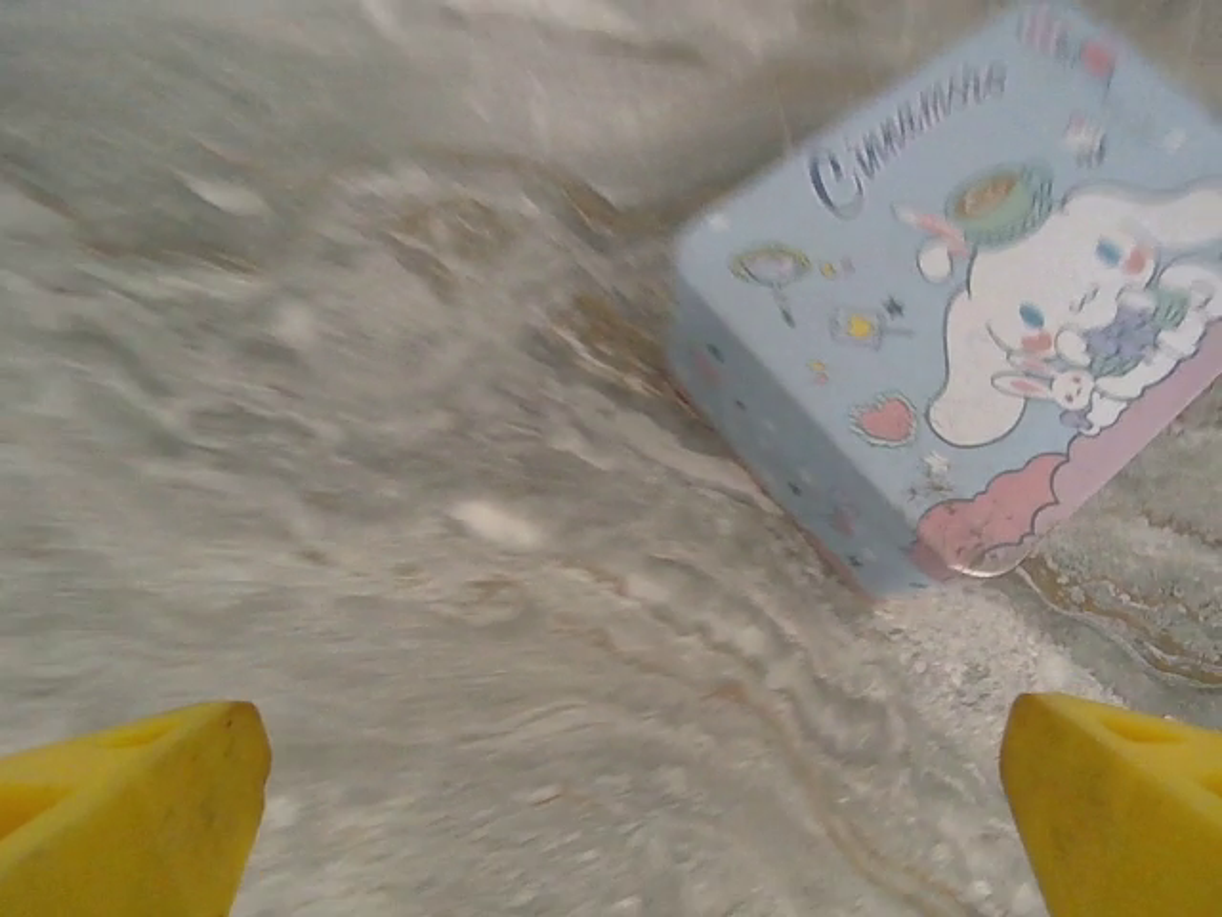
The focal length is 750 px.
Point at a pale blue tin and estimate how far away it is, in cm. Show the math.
Location: (965, 287)
Endpoints: (836, 122), (1125, 460)
Size in the image = √((1125 − 836)² + (460 − 122)²) = 445 px
Physical size ≈ 12.9 cm
Depth = focal length × physical size ÷ size in the image = 750 × 12.9 ÷ 445 = 21.7 cm
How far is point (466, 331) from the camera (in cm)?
28.7
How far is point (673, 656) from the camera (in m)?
0.254
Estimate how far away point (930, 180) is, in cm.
22.5
